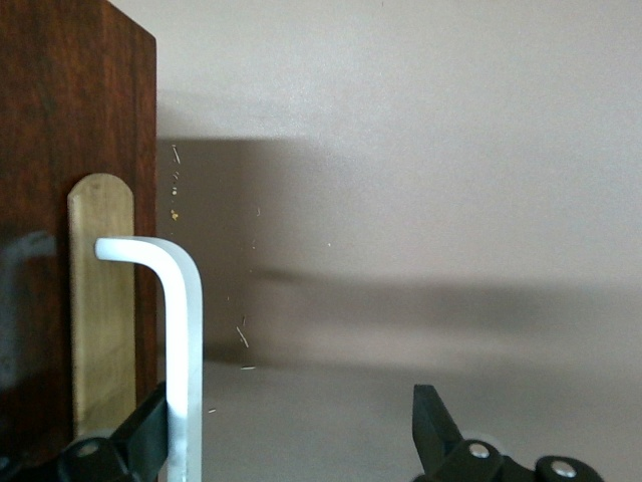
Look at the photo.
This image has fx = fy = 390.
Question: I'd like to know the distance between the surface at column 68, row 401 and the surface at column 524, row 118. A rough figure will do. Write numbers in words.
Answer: Twenty-eight centimetres

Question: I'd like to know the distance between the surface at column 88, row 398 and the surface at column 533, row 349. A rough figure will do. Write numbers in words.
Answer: Twenty-six centimetres

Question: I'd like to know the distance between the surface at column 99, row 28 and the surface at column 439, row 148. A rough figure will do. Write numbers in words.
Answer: Twenty centimetres

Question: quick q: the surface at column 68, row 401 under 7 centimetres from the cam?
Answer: No

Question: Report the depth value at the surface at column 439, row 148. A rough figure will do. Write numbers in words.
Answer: Twenty-six centimetres

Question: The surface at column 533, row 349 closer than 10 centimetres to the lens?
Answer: No

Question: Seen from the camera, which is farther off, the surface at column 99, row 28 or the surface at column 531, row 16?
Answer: The surface at column 531, row 16

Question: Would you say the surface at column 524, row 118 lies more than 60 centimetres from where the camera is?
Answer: No

